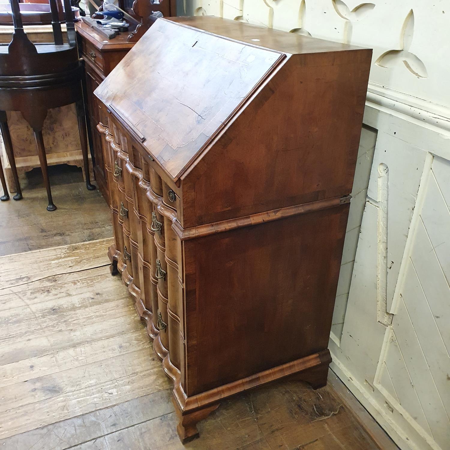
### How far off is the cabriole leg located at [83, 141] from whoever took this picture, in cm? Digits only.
349.7

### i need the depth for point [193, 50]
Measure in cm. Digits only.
203.3

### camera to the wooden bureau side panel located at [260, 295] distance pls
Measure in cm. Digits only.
200.2

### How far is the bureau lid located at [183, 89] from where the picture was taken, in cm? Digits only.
194.7

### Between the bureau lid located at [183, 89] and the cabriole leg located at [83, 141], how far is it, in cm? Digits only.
165.9

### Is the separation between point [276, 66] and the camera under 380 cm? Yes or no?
Yes

